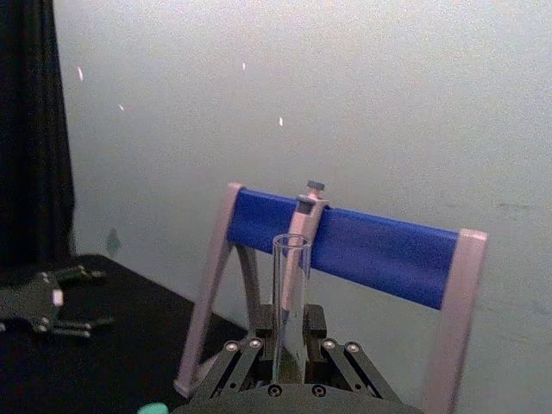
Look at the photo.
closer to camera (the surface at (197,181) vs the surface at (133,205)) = surface at (197,181)
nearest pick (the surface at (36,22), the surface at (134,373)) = surface at (134,373)
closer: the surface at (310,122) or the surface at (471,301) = surface at (471,301)
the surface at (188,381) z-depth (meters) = 0.45
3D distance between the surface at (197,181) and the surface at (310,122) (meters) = 0.26
